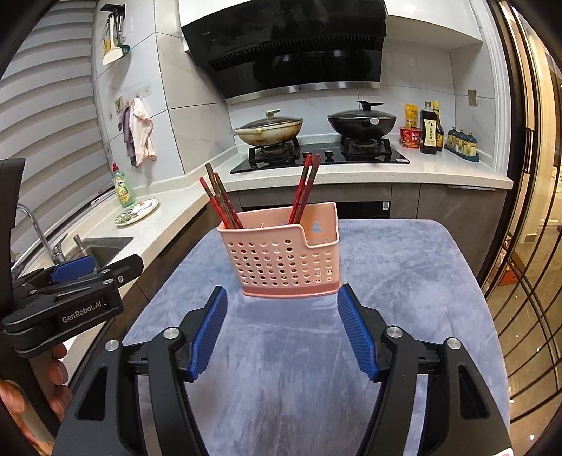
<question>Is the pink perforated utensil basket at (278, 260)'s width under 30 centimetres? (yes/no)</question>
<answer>yes</answer>
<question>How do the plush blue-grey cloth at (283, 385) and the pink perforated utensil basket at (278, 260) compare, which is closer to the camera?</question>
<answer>the plush blue-grey cloth</answer>
